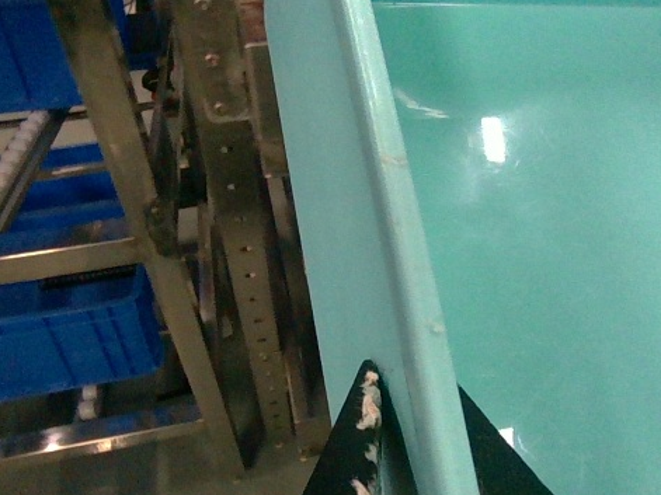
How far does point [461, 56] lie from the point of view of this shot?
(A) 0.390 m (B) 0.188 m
(B)
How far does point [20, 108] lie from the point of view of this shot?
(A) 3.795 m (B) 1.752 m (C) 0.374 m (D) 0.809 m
(D)
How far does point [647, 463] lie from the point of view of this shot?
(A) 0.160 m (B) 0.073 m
(A)
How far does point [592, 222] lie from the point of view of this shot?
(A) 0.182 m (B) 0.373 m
(A)
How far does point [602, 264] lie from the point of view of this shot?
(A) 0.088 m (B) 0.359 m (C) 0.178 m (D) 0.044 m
(C)
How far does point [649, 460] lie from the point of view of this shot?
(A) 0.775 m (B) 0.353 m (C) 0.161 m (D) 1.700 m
(C)
